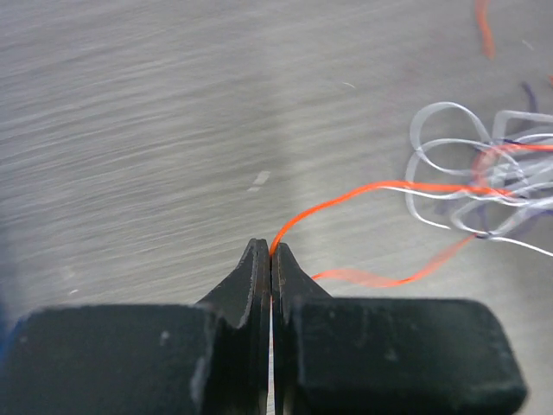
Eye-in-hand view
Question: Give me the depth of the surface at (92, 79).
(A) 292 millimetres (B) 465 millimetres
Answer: A

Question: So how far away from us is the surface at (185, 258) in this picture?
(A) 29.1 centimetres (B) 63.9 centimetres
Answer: A

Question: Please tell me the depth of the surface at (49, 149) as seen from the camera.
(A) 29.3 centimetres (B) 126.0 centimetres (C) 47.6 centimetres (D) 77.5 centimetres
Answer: A

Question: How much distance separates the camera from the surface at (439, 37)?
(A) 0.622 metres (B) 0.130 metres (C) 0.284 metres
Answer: C

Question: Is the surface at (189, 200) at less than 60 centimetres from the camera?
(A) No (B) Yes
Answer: B

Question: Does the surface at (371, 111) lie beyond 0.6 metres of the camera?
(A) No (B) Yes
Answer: A

